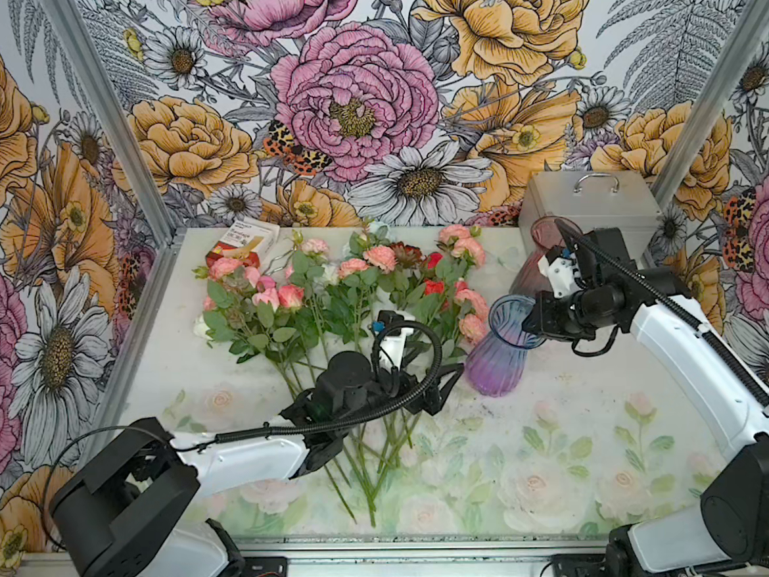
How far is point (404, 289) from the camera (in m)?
1.071
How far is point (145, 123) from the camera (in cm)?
104.5
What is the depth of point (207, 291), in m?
1.001
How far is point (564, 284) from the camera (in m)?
0.767
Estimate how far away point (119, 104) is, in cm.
101.1
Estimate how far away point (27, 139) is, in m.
0.791
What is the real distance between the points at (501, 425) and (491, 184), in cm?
55.7
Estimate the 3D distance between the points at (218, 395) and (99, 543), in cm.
53.1
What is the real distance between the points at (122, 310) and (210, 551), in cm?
64.7
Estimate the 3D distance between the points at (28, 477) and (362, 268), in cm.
67.8
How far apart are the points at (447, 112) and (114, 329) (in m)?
0.833
